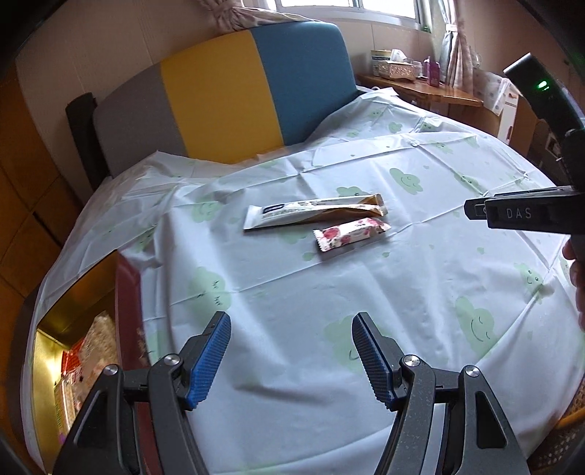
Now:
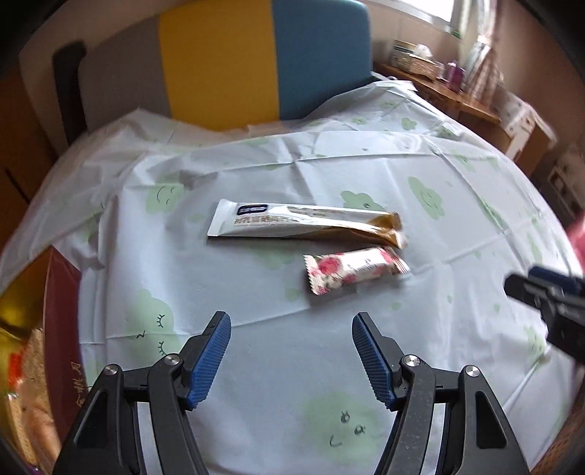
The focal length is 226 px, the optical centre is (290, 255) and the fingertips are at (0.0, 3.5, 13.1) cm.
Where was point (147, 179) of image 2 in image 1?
[188, 201]
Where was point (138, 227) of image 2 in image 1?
[189, 231]
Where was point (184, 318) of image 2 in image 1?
[232, 282]
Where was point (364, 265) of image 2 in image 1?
[356, 228]
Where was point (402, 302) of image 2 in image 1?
[390, 251]
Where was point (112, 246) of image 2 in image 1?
[170, 246]
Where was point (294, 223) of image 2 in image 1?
[303, 211]
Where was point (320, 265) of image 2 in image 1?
[325, 234]
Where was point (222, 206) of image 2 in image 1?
[251, 210]
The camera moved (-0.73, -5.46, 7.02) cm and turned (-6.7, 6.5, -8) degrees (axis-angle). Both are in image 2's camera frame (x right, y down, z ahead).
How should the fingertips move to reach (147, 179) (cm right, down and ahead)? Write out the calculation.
In image 1: (188, 201)
Lens distortion: too large to triangulate
Depth by eye ≈ 22.1 cm
Right of the camera ≈ -17.2 cm
Down from the camera ≈ -9.1 cm
Offset = (right, down, depth) - fingertips = (-17.2, -9.1, 22.1) - (0.0, 3.5, 13.1) = (-17.2, -12.6, 9.0) cm
Would the fingertips close on that exact spot? no
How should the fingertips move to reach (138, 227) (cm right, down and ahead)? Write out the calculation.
In image 1: (189, 231)
Lens distortion: noticeable, but triangulation still works here
Corrected for the turn = (189, 231) rotated by (6.7, -6.5, 8) degrees = (160, 185)
Disparity in y = 185 - 227 = -42 px
Pixels from centre = 185 - 255 = -70 px
Depth = (focal length * move down - pixels from centre * move ahead) / disparity = (226 * (-5.46) - (-70) * 7.02) / (-42) = (-1233.96 - (-491.4)) / (-42) = -742.56 / (-42) = 17.7 cm
Right of the camera ≈ -14.4 cm
Down from the camera ≈ -2.6 cm
Offset = (right, down, depth) - fingertips = (-14.4, -2.6, 17.7) - (0.0, 3.5, 13.1) = (-14.4, -6.1, 4.6) cm
Would the fingertips close on that exact spot? no
